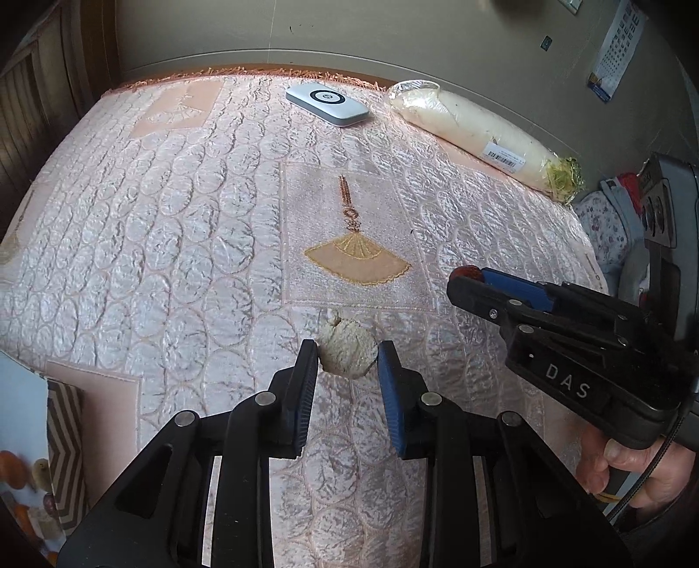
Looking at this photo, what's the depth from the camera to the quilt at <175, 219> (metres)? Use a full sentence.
The depth of the quilt at <175, 219> is 0.169 metres.

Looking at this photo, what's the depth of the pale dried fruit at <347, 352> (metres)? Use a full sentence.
The depth of the pale dried fruit at <347, 352> is 0.122 metres.

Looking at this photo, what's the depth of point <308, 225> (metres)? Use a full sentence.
The depth of point <308, 225> is 0.195 metres.

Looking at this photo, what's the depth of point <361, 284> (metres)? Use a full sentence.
The depth of point <361, 284> is 0.182 metres.

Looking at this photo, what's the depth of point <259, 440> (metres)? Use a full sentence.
The depth of point <259, 440> is 0.062 metres.

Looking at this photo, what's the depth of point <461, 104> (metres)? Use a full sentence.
The depth of point <461, 104> is 0.250 metres.

